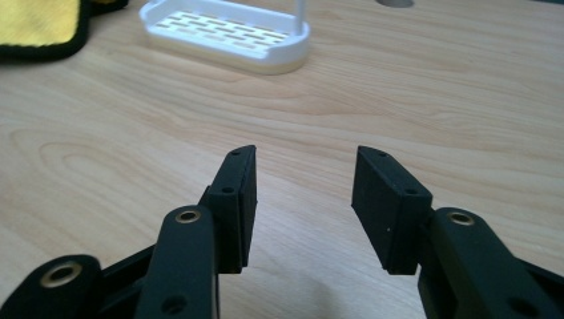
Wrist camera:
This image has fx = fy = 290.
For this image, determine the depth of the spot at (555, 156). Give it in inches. 7.1 in
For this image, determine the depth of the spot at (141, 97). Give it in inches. 8.6 in
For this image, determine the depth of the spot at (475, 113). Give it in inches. 8.3 in
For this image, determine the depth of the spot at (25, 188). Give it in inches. 6.3 in
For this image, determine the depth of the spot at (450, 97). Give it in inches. 8.8 in
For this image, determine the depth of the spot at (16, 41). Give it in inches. 9.6 in
